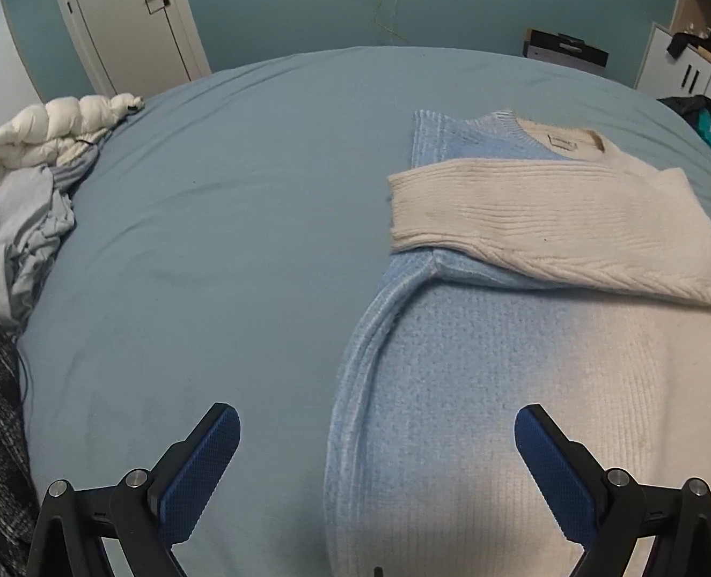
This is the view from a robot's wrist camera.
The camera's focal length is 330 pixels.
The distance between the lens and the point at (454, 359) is 0.25 m.
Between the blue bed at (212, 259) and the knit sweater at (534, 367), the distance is 0.33 m.
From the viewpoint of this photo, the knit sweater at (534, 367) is 0.24 m away.
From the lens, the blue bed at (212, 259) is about 0.34 m away.
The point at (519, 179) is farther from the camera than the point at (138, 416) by 0.06 m.
